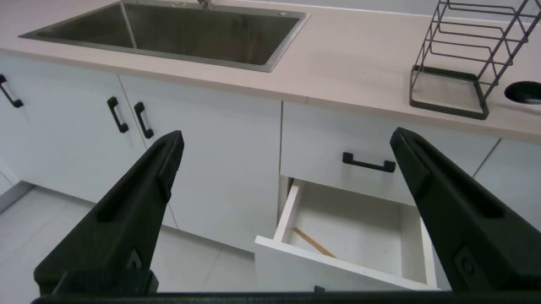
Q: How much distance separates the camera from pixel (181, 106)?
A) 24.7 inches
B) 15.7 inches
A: A) 24.7 inches
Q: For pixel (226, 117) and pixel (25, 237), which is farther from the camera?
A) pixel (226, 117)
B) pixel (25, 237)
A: B) pixel (25, 237)
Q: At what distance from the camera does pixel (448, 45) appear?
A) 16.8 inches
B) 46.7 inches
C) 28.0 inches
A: C) 28.0 inches
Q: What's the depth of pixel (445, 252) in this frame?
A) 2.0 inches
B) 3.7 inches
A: B) 3.7 inches
